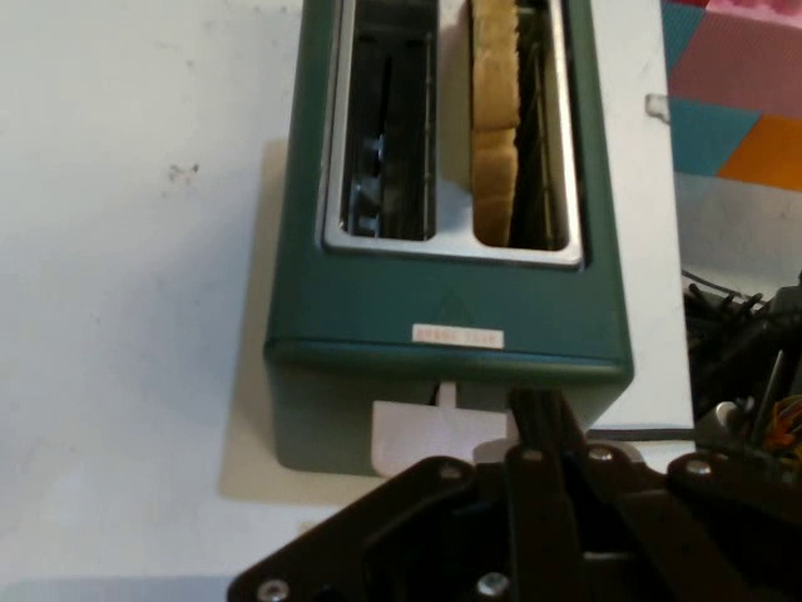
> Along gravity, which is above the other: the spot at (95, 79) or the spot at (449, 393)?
the spot at (449, 393)
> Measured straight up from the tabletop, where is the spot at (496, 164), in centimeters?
17.1 centimeters
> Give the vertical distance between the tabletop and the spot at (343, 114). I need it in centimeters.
15.6 centimeters
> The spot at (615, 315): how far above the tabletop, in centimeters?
15.6 centimeters
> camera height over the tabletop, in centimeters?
38.3 centimeters
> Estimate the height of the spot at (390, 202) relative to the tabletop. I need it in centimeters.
7.1 centimeters
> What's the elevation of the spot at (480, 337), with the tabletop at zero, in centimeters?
15.7 centimeters
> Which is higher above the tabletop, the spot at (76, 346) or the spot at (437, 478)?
the spot at (437, 478)
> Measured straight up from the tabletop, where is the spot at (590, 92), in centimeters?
15.5 centimeters
